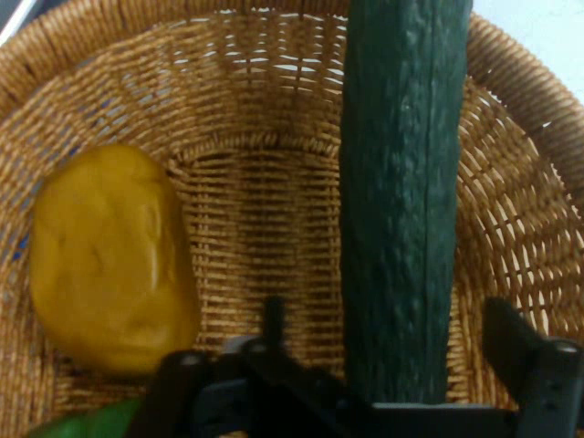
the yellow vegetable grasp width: 2.3 inches
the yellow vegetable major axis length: 3.4 inches
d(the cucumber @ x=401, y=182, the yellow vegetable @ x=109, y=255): 4.2 inches
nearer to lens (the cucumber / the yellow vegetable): the cucumber
